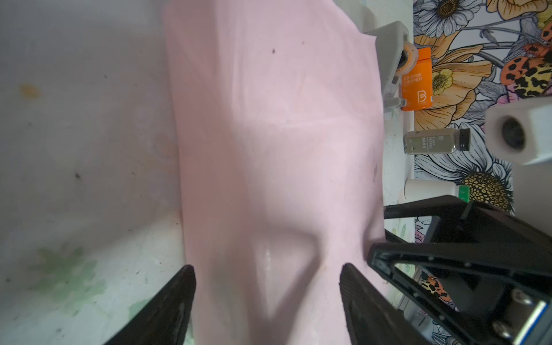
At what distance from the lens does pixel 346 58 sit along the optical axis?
9.1 cm

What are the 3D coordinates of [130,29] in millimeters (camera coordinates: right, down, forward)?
(-78, -72, 110)

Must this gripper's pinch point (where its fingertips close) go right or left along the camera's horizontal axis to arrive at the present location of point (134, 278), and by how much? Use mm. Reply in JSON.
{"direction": "left", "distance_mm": 78}

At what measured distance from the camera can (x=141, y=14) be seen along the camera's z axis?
4.42 inches

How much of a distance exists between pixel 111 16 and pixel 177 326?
0.484ft

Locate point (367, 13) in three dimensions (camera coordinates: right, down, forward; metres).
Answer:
(0.160, -0.232, 0.315)

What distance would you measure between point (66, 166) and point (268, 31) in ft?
0.366

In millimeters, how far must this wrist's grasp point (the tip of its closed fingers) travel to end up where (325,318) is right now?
54

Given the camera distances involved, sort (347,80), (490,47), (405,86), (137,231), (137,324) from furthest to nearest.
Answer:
(490,47)
(405,86)
(137,231)
(347,80)
(137,324)

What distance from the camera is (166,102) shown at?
0.121m

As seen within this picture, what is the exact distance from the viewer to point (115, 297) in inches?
4.25

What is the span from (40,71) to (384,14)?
0.482 metres

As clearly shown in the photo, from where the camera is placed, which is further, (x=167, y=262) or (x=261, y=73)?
(x=167, y=262)

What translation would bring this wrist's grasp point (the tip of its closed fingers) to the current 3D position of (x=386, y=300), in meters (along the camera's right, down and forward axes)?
(0.043, -0.005, -0.024)

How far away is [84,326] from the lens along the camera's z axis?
0.100 m

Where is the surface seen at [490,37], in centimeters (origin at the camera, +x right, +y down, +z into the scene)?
(51.4, -27.8, 44.9)

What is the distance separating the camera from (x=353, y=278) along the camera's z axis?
0.085m

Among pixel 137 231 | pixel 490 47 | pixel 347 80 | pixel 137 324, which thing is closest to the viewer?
pixel 137 324

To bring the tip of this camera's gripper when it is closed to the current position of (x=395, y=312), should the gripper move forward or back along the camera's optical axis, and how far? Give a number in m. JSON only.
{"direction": "back", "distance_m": 0.029}

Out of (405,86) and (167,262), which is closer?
(167,262)

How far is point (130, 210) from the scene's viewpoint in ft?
0.367

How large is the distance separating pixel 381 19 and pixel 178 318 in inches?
18.94

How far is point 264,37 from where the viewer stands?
0.216 feet

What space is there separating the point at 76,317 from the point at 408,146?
0.555 metres

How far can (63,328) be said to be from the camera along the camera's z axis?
3.74 inches

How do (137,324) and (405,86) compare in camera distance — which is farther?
(405,86)

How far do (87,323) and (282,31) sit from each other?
6.25 inches
